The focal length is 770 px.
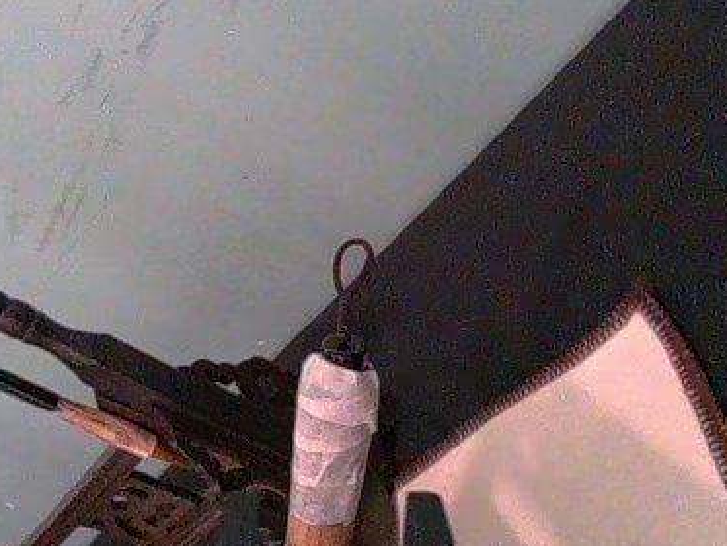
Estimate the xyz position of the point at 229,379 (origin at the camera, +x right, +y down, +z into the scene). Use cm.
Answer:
(-5.3, 4.2, 29.8)

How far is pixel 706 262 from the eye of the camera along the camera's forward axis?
24.2 centimetres

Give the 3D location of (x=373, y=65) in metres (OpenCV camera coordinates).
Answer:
(0.004, -0.099, 0.367)

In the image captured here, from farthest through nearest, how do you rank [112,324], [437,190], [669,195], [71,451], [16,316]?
[71,451], [112,324], [437,190], [669,195], [16,316]

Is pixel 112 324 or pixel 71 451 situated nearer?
pixel 112 324

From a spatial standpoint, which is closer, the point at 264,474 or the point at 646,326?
the point at 646,326

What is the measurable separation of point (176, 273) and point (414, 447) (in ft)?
0.648

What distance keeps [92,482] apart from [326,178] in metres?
0.192

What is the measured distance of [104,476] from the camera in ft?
1.008

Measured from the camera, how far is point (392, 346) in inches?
14.73

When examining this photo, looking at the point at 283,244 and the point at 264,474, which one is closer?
the point at 264,474

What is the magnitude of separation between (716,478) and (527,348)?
97 millimetres

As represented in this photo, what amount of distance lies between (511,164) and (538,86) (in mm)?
47

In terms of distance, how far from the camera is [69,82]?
366 millimetres

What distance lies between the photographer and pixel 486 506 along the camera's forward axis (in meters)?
0.266

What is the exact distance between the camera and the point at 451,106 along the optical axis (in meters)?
0.383

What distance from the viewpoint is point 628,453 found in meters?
0.228

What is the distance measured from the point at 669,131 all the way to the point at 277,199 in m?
0.205

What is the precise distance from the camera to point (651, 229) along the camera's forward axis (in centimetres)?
26.8

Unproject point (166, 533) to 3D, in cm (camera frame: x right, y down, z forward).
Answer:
(-8.7, 11.5, 33.1)

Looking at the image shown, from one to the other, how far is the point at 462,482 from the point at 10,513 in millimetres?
488

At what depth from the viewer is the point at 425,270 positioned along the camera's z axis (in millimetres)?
381

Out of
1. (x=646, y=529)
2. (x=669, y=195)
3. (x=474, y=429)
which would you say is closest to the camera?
(x=646, y=529)
